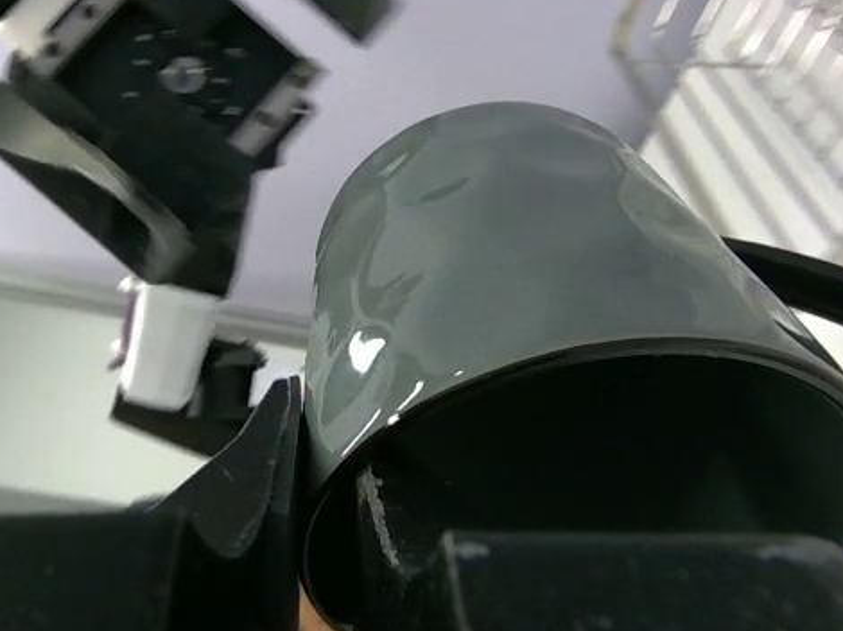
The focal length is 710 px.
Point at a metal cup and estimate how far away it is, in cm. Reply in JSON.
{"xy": [537, 330], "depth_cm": 9.1}
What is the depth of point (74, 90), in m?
0.273
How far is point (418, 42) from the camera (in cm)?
68.1
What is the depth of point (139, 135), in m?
0.273
